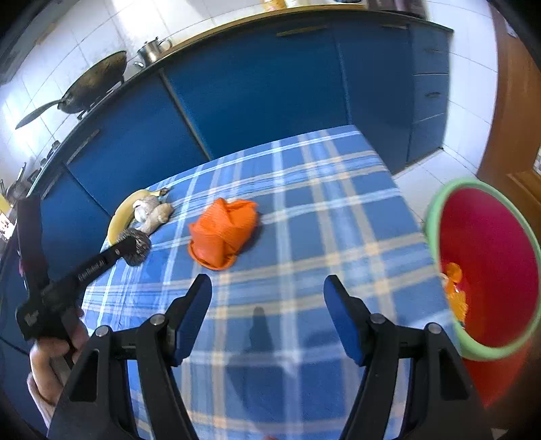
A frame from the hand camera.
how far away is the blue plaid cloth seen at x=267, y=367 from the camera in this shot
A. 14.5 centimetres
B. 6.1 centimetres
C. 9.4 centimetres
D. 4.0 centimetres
A
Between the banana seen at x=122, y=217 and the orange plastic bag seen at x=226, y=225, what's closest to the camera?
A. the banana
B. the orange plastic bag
B
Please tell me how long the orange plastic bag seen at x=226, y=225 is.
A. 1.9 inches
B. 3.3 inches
B
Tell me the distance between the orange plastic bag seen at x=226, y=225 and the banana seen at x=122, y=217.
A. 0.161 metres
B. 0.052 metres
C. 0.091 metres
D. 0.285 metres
D
